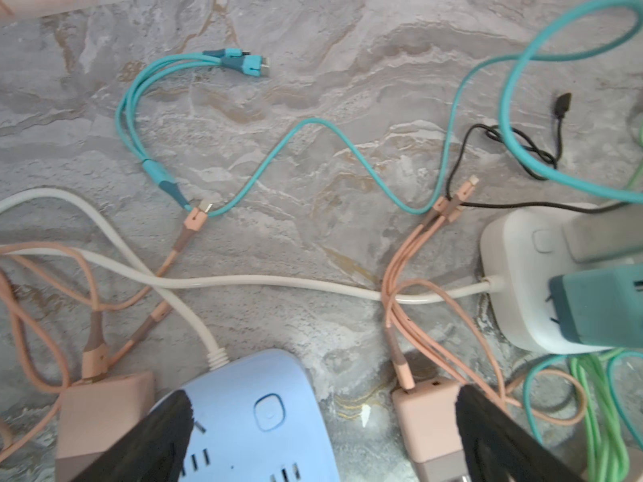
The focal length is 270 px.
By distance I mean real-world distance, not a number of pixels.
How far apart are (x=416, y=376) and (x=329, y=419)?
0.067 meters

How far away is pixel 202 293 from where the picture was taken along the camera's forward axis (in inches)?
7.58

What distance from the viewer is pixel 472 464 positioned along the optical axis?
82mm

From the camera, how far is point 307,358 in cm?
18.8

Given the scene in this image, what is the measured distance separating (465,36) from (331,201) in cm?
21.8

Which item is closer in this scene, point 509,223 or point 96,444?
point 96,444

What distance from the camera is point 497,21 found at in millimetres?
280

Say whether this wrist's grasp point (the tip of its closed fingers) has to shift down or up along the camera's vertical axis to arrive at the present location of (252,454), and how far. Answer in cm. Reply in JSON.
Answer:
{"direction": "down", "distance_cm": 5.6}

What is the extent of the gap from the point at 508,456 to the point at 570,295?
5.87 inches

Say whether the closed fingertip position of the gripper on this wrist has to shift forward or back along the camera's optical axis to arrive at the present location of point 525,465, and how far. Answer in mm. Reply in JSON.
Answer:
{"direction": "back", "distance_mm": 32}

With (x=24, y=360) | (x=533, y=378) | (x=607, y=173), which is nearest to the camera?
(x=24, y=360)

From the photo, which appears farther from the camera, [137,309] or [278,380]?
[137,309]

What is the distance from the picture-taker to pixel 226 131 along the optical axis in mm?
224

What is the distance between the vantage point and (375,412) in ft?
0.603

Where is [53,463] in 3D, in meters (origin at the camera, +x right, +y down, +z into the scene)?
(-0.162, 0.125, 0.161)

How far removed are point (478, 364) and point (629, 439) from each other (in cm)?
12.2

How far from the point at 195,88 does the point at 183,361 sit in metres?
0.202

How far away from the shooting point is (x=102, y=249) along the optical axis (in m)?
0.194

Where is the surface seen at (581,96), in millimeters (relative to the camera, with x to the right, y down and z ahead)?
(256, -133, 266)

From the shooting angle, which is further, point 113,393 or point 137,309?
point 137,309

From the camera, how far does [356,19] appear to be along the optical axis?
26.4 centimetres

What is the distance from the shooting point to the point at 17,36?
0.229 metres

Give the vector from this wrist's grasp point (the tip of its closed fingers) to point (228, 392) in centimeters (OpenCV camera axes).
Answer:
(-5.2, 2.7, 5.8)

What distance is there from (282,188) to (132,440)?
0.562ft

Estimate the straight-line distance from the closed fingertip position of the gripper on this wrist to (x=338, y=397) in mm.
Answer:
103

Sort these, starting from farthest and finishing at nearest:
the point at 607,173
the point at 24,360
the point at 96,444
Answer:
the point at 607,173 > the point at 24,360 > the point at 96,444

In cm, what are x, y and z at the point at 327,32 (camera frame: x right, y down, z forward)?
(0.6, -18.3, 25.8)
